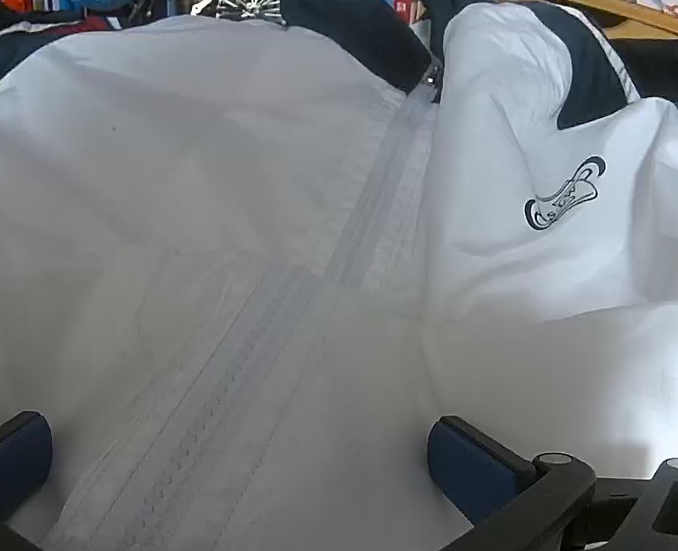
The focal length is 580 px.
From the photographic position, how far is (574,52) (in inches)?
9.93

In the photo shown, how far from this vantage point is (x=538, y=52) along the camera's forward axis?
0.249 m

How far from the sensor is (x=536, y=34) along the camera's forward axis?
0.827 ft

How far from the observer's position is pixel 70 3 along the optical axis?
469 millimetres

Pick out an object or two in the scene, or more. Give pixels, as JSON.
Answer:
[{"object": "jacket", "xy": [152, 186]}]

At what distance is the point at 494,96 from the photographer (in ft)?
0.765
